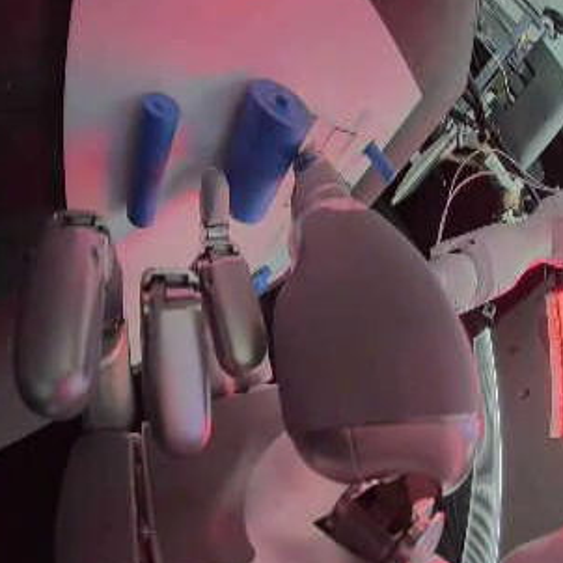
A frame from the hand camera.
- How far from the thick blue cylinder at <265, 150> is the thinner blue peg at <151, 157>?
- Approx. 0.052 m
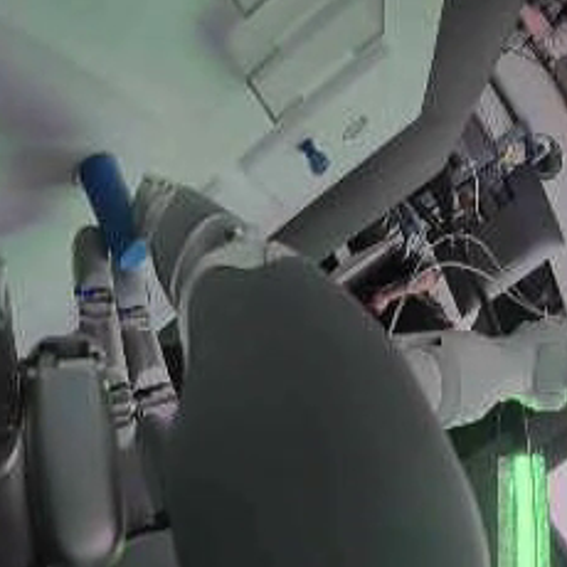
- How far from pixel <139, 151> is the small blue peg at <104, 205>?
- Approx. 0.045 m
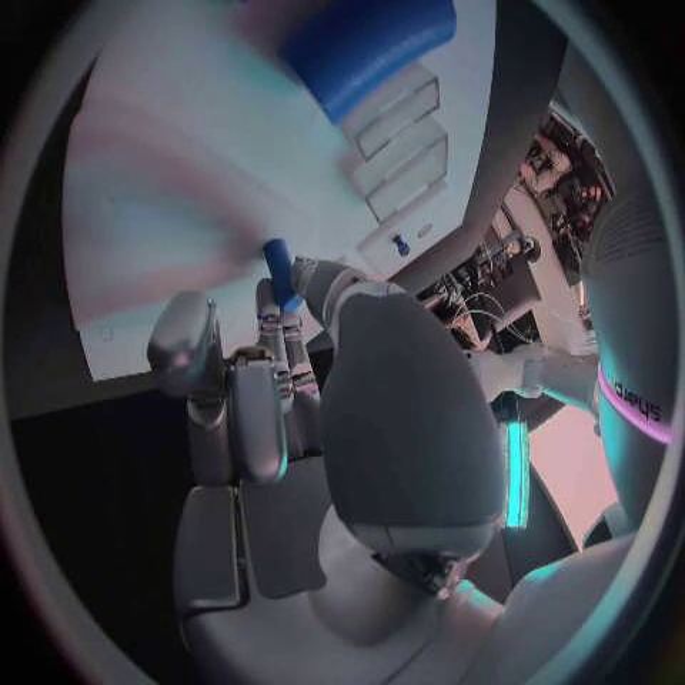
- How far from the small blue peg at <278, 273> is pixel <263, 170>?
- Approx. 0.049 m
